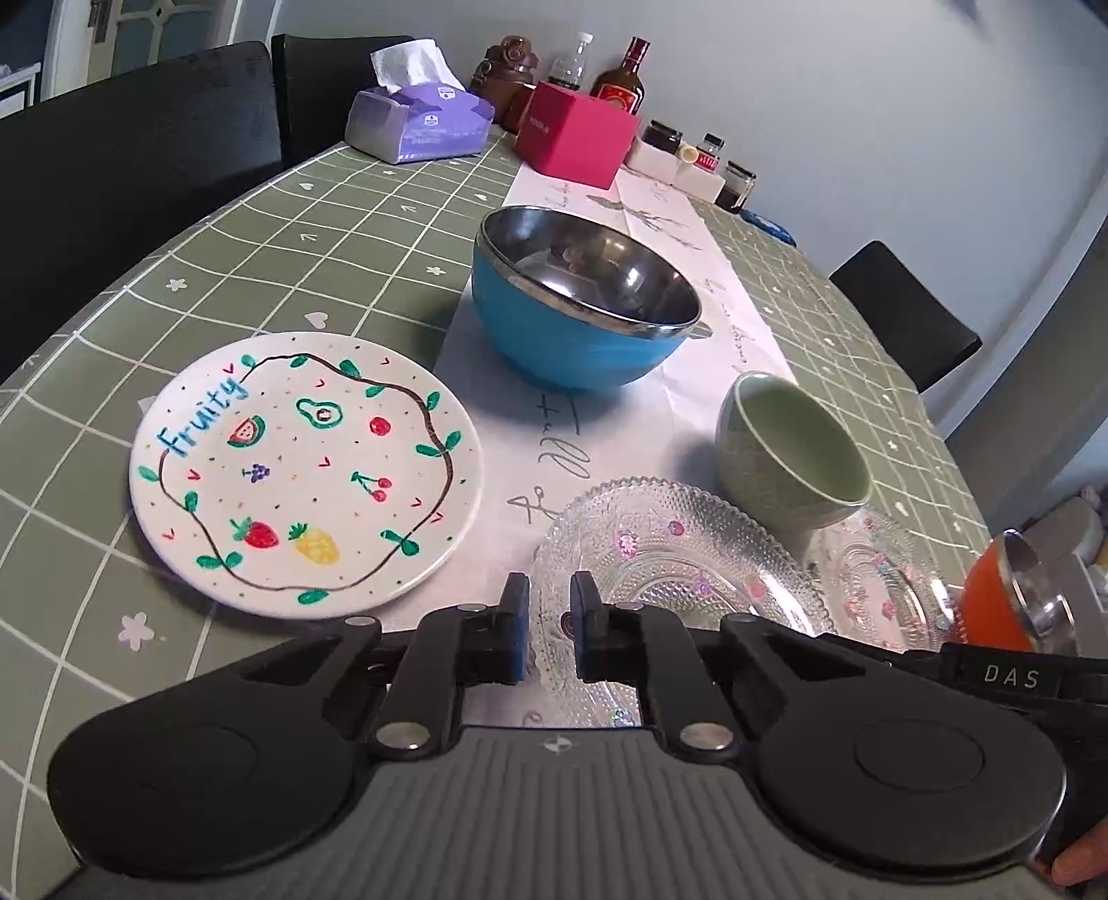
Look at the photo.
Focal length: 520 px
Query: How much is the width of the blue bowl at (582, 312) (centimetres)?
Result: 11.3 centimetres.
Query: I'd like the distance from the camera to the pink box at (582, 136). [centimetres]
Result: 58.4 centimetres.
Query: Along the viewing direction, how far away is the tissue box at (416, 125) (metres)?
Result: 0.452 metres.
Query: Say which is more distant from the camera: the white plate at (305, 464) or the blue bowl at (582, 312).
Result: The blue bowl.
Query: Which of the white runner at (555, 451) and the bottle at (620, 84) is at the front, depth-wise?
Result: The white runner.
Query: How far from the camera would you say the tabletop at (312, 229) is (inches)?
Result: 12.8 inches.
